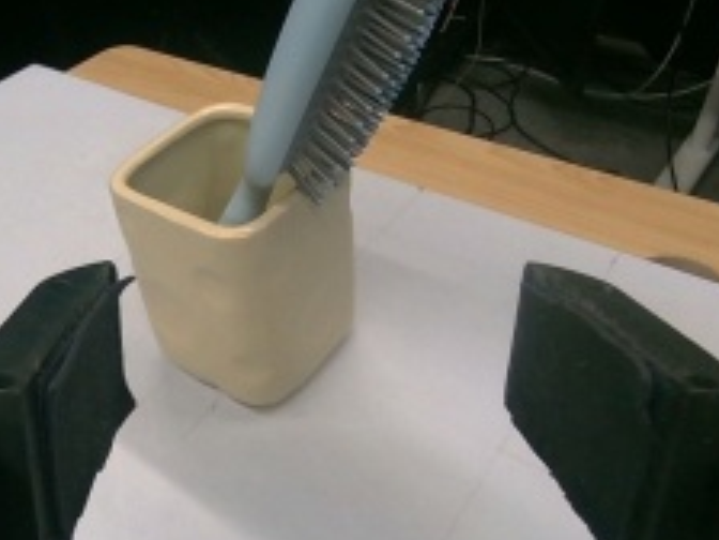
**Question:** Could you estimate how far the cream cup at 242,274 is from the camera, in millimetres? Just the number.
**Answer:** 258

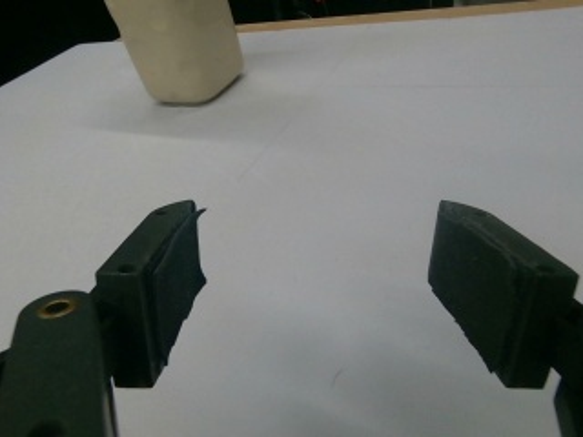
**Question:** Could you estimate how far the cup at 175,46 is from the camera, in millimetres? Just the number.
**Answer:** 320

